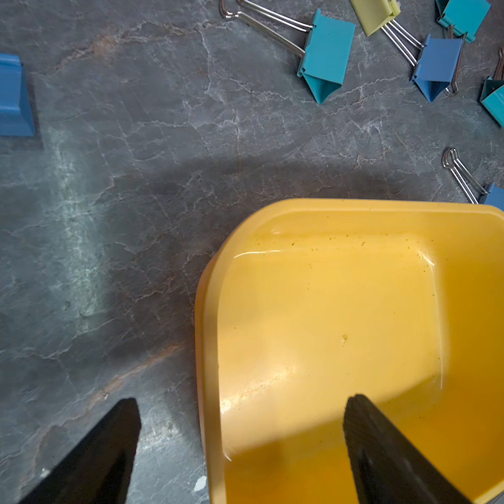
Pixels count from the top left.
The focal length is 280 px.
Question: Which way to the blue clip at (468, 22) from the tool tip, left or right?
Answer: Going by the photo, right.

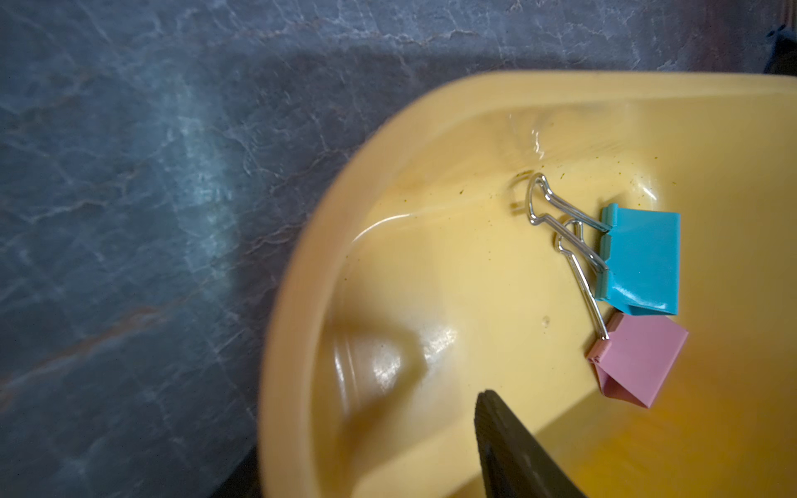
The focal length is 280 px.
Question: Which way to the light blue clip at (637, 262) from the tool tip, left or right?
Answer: Going by the photo, right.

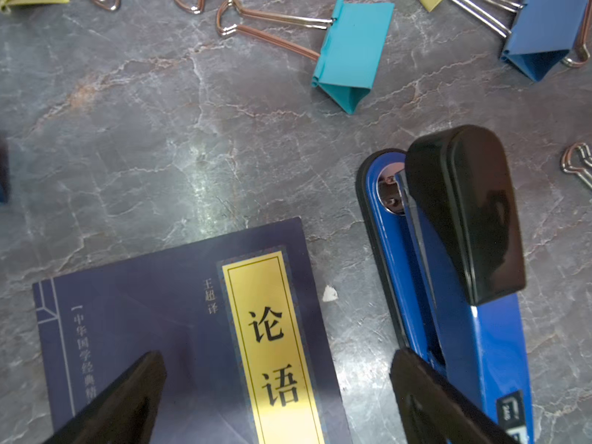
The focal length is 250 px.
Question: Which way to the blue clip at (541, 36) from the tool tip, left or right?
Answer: Going by the photo, right.

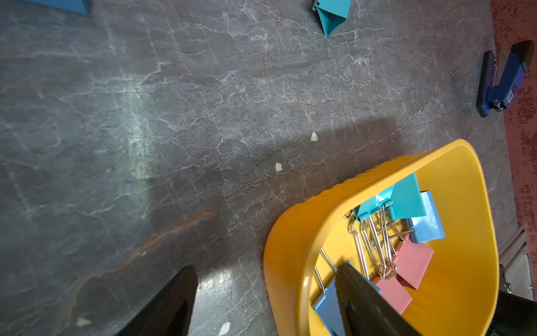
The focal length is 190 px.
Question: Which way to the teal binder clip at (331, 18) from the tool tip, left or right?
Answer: Going by the photo, right.

